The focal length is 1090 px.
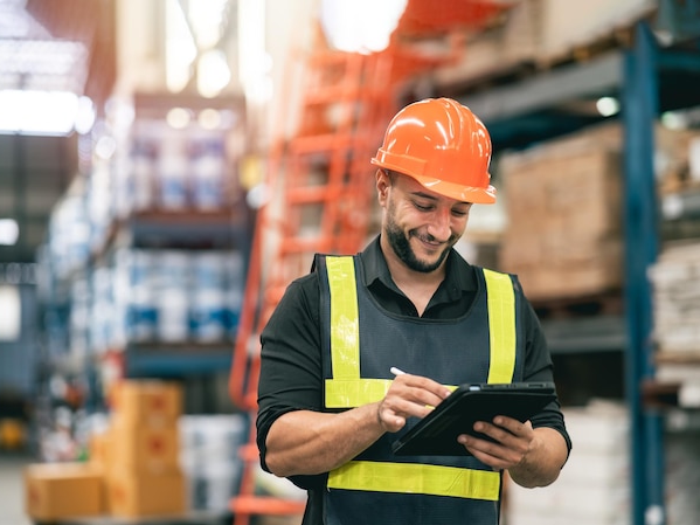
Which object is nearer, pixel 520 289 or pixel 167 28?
pixel 520 289

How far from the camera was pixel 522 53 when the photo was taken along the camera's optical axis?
17.8ft

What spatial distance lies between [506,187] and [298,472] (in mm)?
3548

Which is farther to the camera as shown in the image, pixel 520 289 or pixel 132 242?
pixel 132 242

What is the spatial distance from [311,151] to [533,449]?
506 cm

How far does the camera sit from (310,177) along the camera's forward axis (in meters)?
7.52

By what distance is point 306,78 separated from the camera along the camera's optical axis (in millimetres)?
7461

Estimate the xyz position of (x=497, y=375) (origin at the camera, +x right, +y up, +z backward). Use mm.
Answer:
(301, -232, -2226)

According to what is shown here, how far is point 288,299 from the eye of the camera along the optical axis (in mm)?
2221

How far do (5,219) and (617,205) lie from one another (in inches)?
922

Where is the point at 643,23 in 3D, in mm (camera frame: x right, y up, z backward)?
(1287, 1046, -4781)

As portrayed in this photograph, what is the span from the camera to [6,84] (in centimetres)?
2466

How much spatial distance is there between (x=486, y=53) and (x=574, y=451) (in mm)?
2134

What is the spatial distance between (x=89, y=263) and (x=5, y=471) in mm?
7856

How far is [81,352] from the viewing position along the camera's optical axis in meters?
11.0

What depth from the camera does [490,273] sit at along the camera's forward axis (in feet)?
7.80

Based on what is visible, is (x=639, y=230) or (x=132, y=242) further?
(x=132, y=242)

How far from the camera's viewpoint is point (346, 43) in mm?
7492

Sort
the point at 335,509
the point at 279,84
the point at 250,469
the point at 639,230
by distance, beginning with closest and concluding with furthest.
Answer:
the point at 335,509
the point at 639,230
the point at 250,469
the point at 279,84

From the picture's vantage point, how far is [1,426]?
2405 cm

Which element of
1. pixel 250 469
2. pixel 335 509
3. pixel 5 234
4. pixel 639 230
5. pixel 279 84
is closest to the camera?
pixel 335 509

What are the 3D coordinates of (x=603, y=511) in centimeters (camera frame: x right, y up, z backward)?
(111, -109, -477)

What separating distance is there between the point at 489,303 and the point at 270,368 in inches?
19.2
